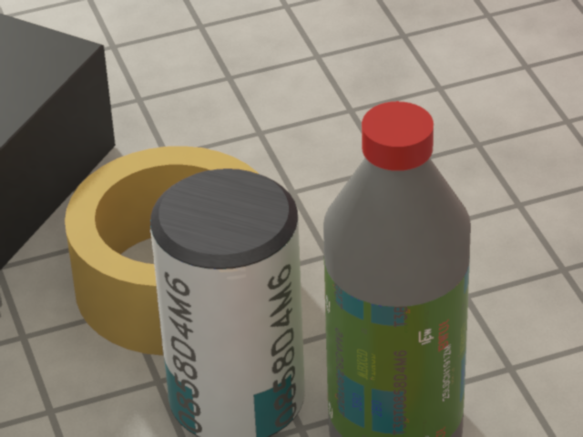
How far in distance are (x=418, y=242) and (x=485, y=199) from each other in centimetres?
23.9

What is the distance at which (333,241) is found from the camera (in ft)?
2.79

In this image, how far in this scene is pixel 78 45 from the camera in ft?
3.49

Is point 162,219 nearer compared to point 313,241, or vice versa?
point 162,219

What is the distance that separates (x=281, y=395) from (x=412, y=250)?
5.02 inches

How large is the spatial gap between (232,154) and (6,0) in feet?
0.69

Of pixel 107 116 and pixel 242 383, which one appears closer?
pixel 242 383

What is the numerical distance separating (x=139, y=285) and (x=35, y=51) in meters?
0.17

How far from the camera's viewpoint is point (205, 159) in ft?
3.37

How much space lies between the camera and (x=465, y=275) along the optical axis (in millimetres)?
864

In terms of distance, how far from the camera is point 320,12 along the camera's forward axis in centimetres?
120.2

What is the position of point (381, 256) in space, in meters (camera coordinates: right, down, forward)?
(0.038, 0.016, 0.838)

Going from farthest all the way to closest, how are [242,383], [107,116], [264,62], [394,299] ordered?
[264,62]
[107,116]
[242,383]
[394,299]

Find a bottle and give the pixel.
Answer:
(396, 287)

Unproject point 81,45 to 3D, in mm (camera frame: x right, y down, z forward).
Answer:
(-112, -93, 1064)

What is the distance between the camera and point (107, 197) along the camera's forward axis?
3.321 ft

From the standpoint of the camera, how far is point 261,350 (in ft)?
2.96

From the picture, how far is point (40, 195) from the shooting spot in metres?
1.05
